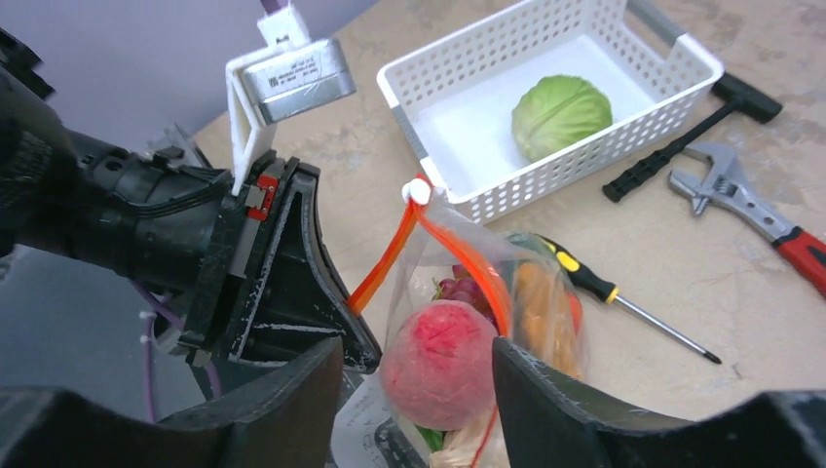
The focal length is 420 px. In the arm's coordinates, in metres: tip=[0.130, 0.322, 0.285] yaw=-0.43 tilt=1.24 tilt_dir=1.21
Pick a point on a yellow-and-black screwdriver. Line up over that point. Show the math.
Yellow-and-black screwdriver: pixel (586, 280)
Spot straight below the gripper: (448, 384)
Error right in the picture ≈ 0.111 m
Error up in the picture ≈ 0.117 m
Picture right, in the arm's axes = (cos(yaw), sin(yaw)) = (cos(-0.43), sin(-0.43)) = (0.909, -0.417)
Picture up, in the arm's axes = (-sin(yaw), cos(yaw)) = (0.417, 0.909)
Move = error right × picture right + error up × picture up = 0.111 × (0.909, -0.417) + 0.117 × (0.417, 0.909) = (0.150, 0.060) m
New position = tip + move = (0.130, 0.322) + (0.150, 0.060) = (0.280, 0.382) m
Length of the move = √(0.150² + 0.060²) = 0.162 m
Lined up before the move (within 0.02 m)? 0.162 ≥ 0.02, so no
